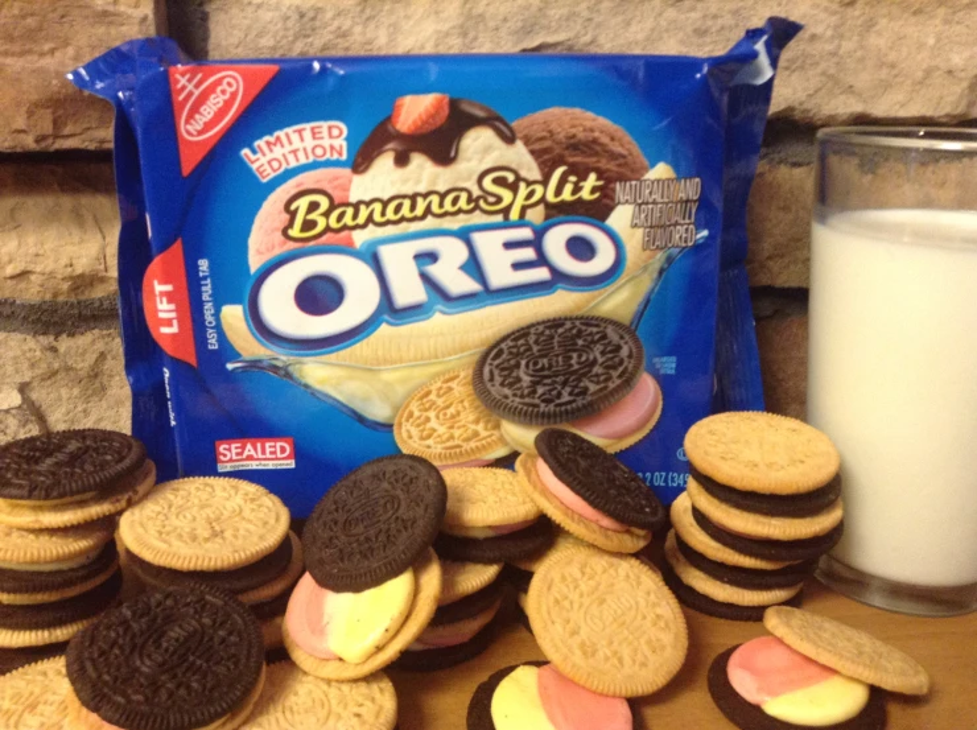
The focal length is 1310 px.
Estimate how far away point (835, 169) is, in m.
0.399
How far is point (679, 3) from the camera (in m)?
0.436
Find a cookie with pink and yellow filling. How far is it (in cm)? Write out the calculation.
Position in the image: (367, 569)
Opposite edges: (325, 677), (409, 458)
Size in the image = √((409 - 325)² + (677 - 458)²) = 235 px
True size ≈ 6.3 cm
Distance = focal length × true size / size in the image = 1310 × 6.3 / 235 = 35.1 cm
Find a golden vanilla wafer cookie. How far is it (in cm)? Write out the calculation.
Position in the image: (205, 524)
Opposite edges: (119, 530), (289, 519)
Size in the image = √((289 - 119)² + (530 - 519)²) = 170 px
True size ≈ 4.8 cm
Distance = focal length × true size / size in the image = 1310 × 4.8 / 170 = 37.0 cm
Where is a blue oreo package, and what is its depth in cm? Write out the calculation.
Position in the image: (429, 251)
Opposite edges: (123, 272), (741, 230)
Size in the image = √((741 - 123)² + (272 - 230)²) = 619 px
True size ≈ 19.4 cm
Distance = focal length × true size / size in the image = 1310 × 19.4 / 619 = 41.1 cm
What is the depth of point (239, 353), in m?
0.416
